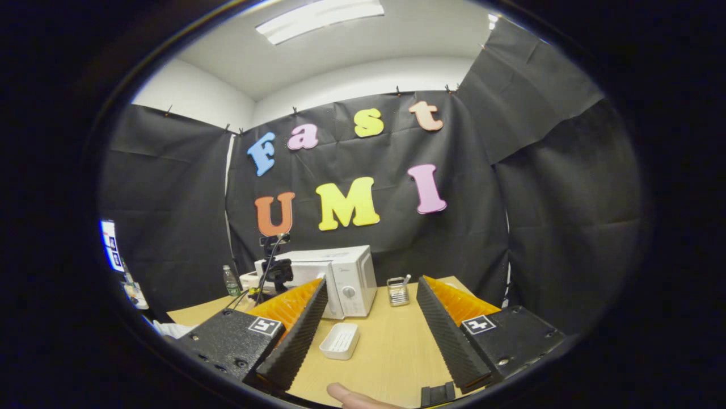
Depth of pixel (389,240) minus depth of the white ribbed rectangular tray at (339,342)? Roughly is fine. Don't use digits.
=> Six hundred thirty-three millimetres
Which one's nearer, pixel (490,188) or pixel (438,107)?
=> Pixel (490,188)
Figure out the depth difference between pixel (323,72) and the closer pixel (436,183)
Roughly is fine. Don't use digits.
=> Five hundred ninety-four millimetres
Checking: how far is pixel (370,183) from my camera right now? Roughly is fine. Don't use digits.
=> One thousand sixty-eight millimetres
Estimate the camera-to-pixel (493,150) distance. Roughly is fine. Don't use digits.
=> Eight hundred forty-two millimetres
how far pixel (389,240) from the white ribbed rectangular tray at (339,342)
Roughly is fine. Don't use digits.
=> Six hundred ninety-three millimetres
